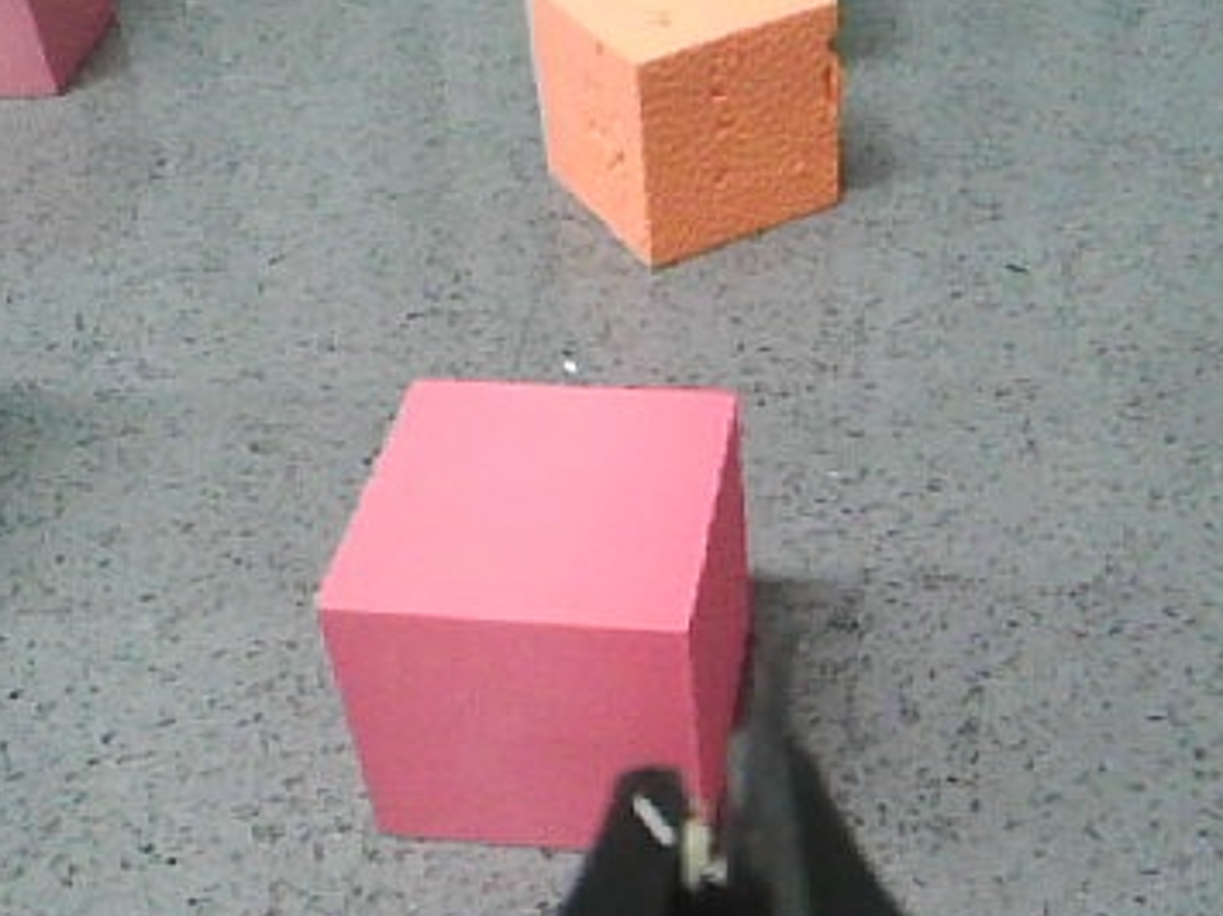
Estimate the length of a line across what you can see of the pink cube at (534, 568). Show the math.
Physical span ≈ 8.2 cm
Edges: (526, 841), (541, 386)
Span in pixels = √((541 − 526)² + (841 − 386)²) = 455 px
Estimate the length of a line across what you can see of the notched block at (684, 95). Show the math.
Physical span ≈ 8.3 cm
Edges: (541, 115), (838, 75)
Span in pixels = √((838 − 541)² + (115 − 75)²) = 300 px
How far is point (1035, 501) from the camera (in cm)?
37.0
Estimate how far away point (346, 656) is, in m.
0.28
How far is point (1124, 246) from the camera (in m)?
0.44
